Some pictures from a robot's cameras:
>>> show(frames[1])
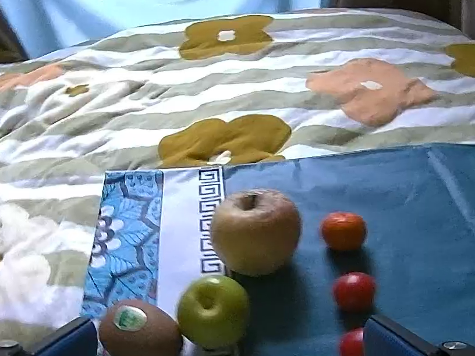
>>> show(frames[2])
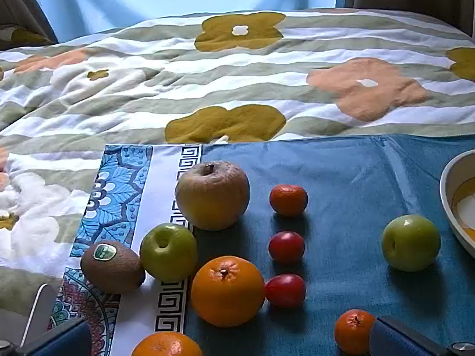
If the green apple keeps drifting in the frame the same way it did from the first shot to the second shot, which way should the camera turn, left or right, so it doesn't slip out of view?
right
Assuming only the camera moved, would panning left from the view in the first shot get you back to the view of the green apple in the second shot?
yes
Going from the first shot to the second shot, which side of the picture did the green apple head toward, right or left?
right
